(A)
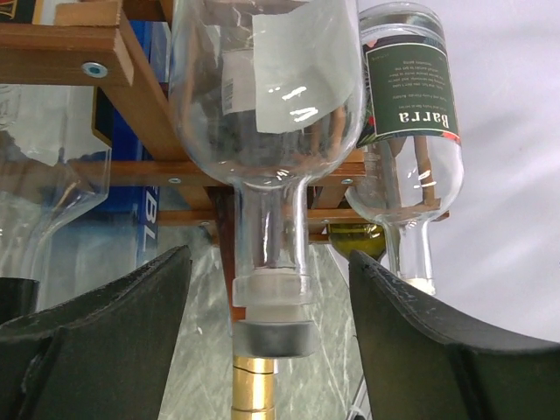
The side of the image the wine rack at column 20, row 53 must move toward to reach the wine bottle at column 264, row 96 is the right.
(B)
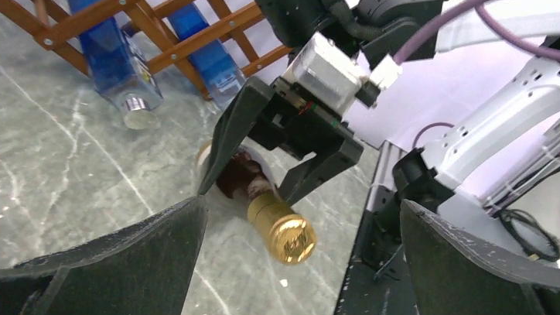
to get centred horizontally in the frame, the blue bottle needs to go right.
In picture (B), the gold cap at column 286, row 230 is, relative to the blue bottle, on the right.
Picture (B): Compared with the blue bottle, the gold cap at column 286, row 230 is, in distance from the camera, closer.
